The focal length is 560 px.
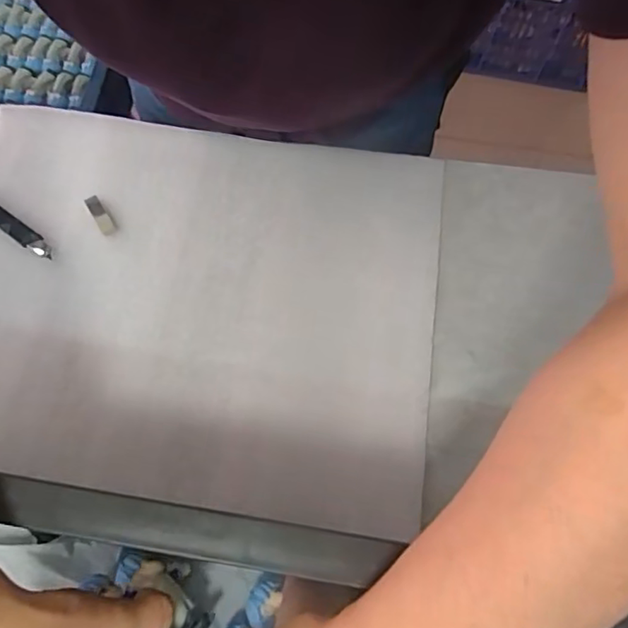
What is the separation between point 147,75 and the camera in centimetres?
27.2

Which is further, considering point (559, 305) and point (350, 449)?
point (559, 305)

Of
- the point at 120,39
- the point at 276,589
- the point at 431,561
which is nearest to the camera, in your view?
the point at 431,561

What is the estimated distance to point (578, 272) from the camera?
45.1 cm

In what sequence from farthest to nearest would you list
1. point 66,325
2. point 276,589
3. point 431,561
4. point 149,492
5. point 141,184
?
1. point 141,184
2. point 66,325
3. point 149,492
4. point 276,589
5. point 431,561

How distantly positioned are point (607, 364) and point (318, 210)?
0.317 metres

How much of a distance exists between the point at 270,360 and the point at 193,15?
24.8 cm

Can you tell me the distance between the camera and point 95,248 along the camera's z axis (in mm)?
449

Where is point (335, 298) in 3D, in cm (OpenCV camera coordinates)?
(1.7, -1.3, 44.0)

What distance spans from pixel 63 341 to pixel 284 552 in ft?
0.824

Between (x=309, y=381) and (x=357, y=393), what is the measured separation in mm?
36

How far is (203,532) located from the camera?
0.271 metres

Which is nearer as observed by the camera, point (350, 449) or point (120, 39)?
point (120, 39)

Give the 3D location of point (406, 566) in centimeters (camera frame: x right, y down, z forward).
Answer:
(3.6, 9.9, 23.3)

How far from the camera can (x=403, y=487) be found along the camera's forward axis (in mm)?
388

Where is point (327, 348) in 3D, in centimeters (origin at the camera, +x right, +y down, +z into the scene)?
(0.9, 2.5, 42.6)

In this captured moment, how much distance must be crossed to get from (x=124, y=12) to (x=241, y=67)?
6.1 cm

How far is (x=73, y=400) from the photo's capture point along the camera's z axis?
40.8cm

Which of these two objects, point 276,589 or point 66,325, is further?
point 66,325

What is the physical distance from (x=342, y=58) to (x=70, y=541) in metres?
0.335

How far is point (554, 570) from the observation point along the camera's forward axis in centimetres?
18.5

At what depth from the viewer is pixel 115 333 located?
42.7 cm

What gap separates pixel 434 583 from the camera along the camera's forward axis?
21.5 cm
